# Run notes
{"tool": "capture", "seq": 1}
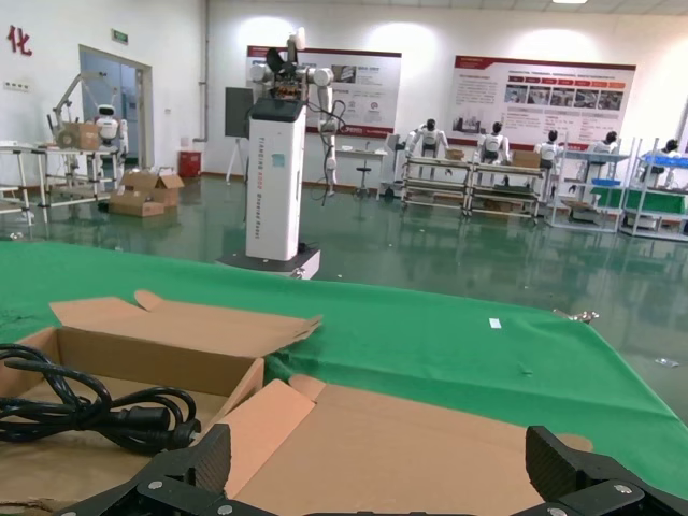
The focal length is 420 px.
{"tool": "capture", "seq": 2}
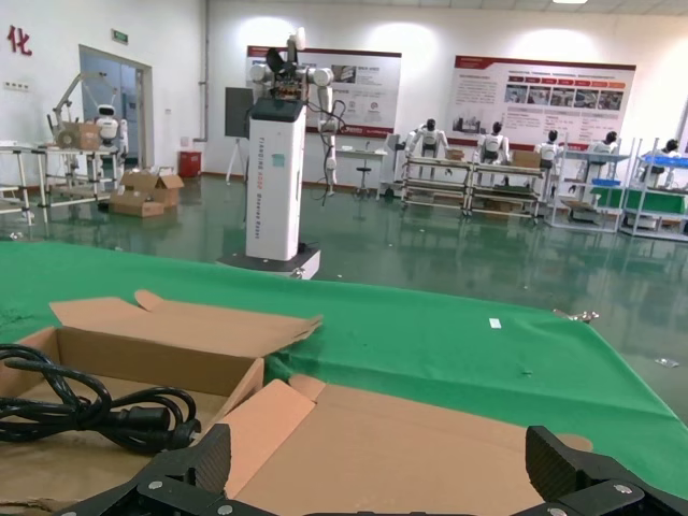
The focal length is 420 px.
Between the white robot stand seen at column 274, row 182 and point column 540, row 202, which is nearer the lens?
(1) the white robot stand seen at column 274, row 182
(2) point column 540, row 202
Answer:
1
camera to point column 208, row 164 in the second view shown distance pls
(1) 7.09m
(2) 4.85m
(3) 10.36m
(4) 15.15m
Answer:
1
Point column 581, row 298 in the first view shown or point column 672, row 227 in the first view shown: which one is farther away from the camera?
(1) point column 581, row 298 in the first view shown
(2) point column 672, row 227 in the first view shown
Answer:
2
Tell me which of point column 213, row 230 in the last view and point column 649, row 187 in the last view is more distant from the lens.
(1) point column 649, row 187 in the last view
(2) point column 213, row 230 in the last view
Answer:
1
